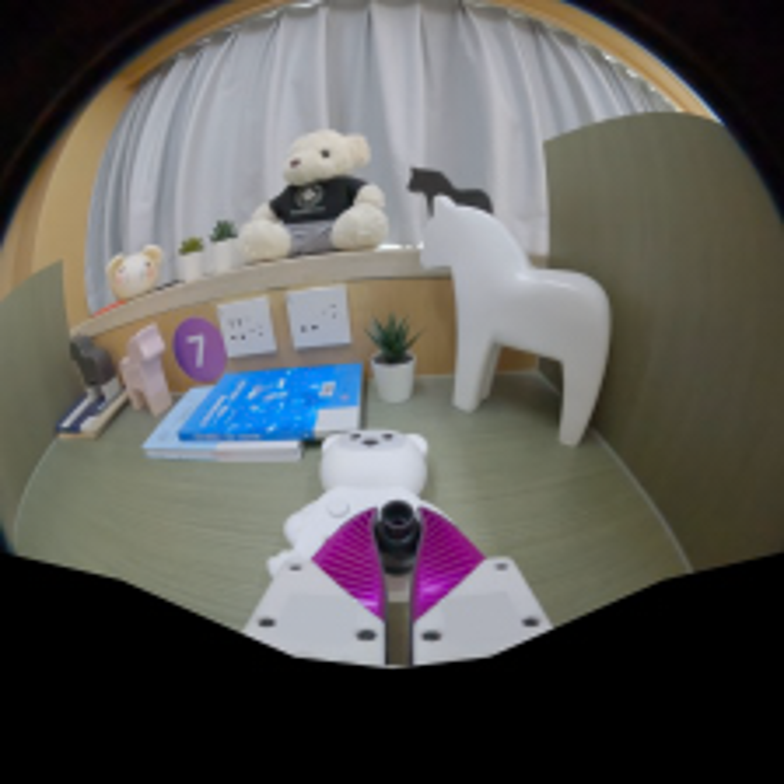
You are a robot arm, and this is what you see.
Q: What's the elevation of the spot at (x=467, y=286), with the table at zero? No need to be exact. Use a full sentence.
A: The spot at (x=467, y=286) is 158mm above the table.
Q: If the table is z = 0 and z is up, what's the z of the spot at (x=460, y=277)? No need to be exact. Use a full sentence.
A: The spot at (x=460, y=277) is 167mm above the table.
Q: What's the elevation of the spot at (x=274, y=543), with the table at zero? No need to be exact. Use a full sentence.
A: Relative to the table, the height of the spot at (x=274, y=543) is 0mm.
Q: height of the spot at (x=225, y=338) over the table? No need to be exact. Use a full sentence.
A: Relative to the table, the height of the spot at (x=225, y=338) is 94mm.
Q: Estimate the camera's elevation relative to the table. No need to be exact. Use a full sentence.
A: The lens's height over the table is 214mm.
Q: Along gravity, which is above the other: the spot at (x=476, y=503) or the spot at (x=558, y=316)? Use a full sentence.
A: Of the spot at (x=476, y=503) and the spot at (x=558, y=316), the spot at (x=558, y=316) is higher.
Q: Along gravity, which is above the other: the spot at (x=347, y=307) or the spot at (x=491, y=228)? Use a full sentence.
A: The one that's higher is the spot at (x=491, y=228).
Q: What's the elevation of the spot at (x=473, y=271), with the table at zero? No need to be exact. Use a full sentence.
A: Relative to the table, the height of the spot at (x=473, y=271) is 176mm.
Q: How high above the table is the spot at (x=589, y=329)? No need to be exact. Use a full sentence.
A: Relative to the table, the height of the spot at (x=589, y=329) is 138mm.
